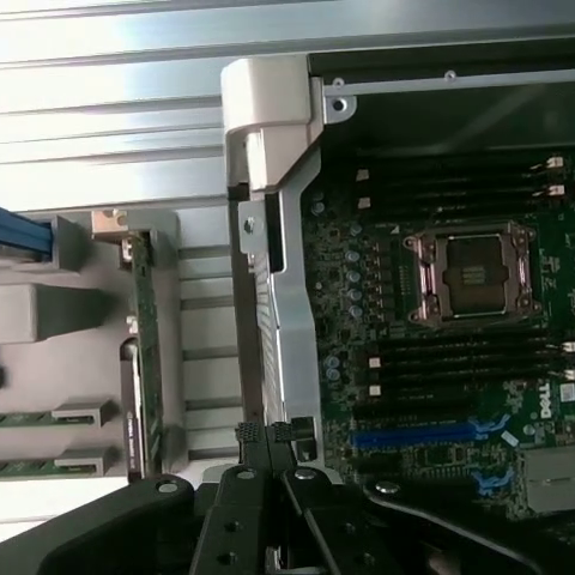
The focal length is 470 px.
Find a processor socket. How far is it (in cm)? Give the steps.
Position in the image: (473, 276)
Edges: (419, 279), (528, 270)
Size in the image = sqrt((528 - 419)**2 + (279 - 270)**2) = 109 px
Real size ~ 8.4 cm
Depth = focal length * real size / size in the image = 470 * 8.4 / 109 = 36.2 cm
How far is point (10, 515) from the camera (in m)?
0.37
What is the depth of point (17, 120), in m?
0.37
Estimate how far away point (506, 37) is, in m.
0.37
